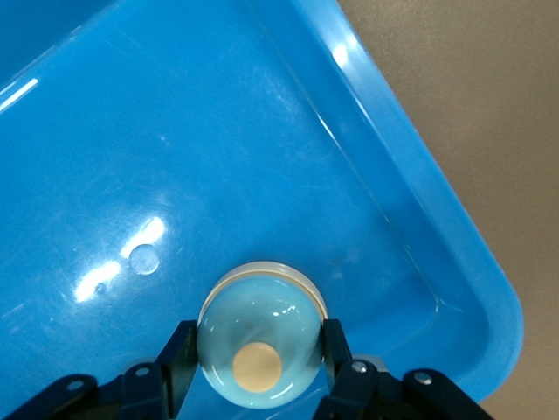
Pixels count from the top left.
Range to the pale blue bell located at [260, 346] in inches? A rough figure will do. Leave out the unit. 5
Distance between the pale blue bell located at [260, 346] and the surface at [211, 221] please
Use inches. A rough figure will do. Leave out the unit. 3
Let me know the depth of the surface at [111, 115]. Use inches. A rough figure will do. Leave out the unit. 6
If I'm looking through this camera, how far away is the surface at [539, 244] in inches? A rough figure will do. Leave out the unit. 7
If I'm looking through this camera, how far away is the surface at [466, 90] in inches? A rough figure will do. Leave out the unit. 6
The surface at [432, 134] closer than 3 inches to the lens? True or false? False.
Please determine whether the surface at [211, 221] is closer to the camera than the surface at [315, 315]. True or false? False.
